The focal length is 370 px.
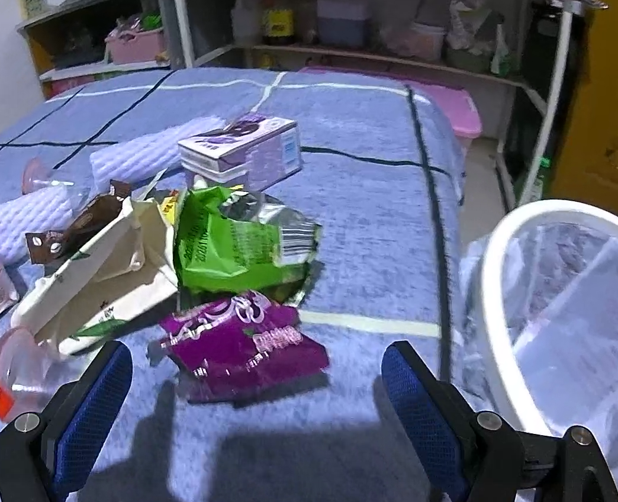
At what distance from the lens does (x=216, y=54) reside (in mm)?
1043

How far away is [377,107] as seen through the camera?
0.348m

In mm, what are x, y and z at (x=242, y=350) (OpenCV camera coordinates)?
(-21, 33, 114)

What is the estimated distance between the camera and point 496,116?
1.182 m

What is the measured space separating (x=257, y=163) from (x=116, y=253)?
0.382 feet

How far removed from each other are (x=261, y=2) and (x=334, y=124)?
984 mm

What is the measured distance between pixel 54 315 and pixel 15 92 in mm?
1424

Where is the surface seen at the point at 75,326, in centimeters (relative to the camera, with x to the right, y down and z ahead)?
(-10.9, 3.6, 14.4)

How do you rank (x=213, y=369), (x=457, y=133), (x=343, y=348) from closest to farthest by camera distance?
(x=213, y=369)
(x=343, y=348)
(x=457, y=133)

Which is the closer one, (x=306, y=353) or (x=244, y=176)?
(x=306, y=353)

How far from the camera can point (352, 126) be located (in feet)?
1.038

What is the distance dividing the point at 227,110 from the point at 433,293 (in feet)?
0.917

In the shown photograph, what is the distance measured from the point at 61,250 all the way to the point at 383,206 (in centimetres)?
20.6

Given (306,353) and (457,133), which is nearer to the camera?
(306,353)

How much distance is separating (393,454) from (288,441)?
0.135 ft

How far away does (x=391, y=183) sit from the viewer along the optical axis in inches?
9.93

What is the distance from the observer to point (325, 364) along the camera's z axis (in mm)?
122

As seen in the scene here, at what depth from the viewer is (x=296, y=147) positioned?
0.825 feet

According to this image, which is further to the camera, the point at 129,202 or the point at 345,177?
the point at 345,177

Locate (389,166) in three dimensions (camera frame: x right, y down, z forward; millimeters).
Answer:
(63, -64, 270)

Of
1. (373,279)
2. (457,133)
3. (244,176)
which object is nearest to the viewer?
(373,279)

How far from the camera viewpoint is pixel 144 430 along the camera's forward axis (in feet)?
0.407

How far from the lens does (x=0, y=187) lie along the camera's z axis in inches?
10.33
